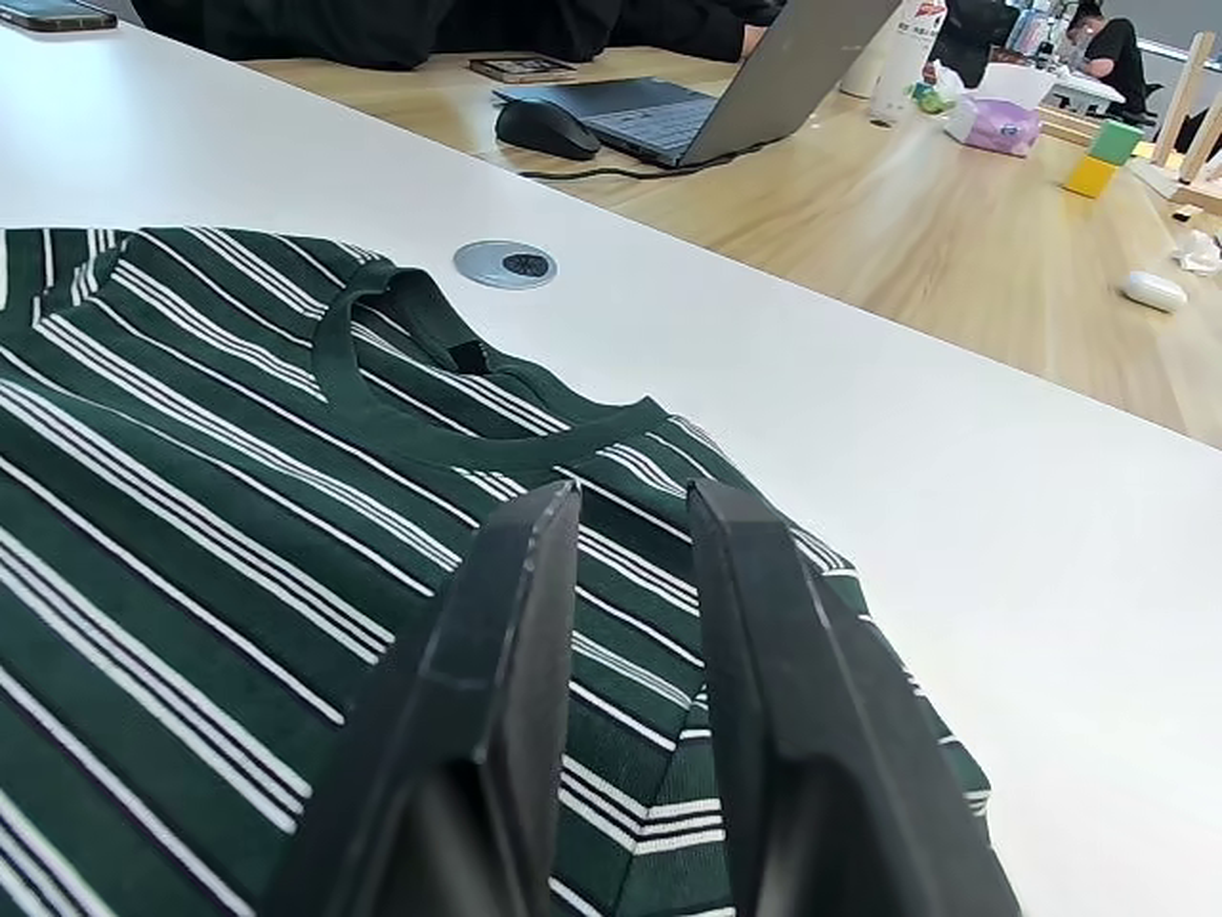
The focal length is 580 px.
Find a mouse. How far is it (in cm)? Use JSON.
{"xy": [545, 128], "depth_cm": 52.8}
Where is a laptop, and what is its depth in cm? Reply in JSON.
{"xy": [745, 86], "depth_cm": 53.3}
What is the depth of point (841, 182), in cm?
65.4
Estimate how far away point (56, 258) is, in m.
0.241
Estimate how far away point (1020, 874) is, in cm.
15.3
